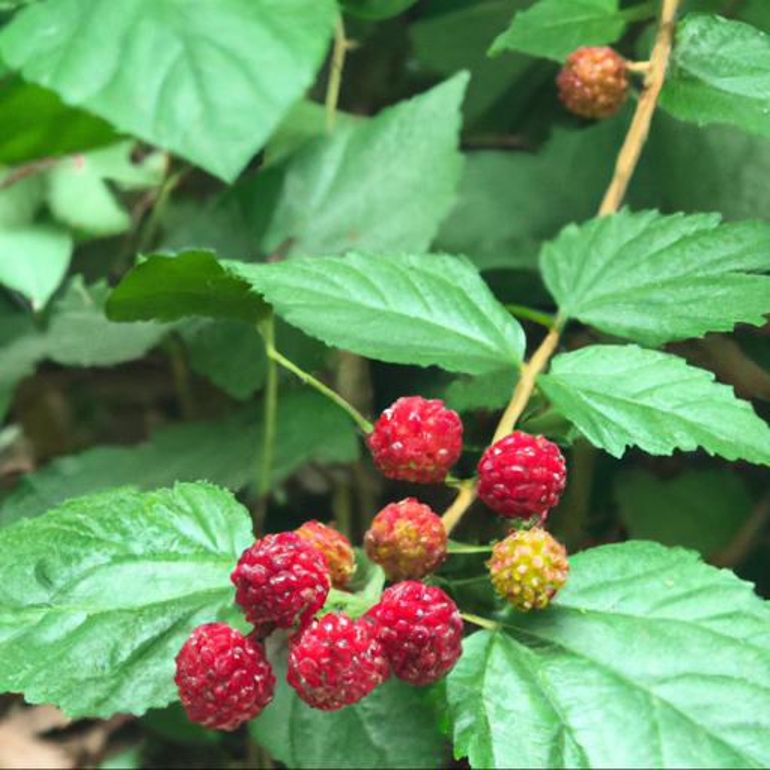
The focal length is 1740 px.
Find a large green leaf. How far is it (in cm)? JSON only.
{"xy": [396, 309], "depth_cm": 28.3}
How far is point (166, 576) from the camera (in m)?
0.260
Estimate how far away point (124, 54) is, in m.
0.273
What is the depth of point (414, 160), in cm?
35.6
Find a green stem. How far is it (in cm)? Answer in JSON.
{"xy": [321, 388], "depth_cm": 28.1}
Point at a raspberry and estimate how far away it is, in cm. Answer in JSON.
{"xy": [223, 677], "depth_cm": 24.1}
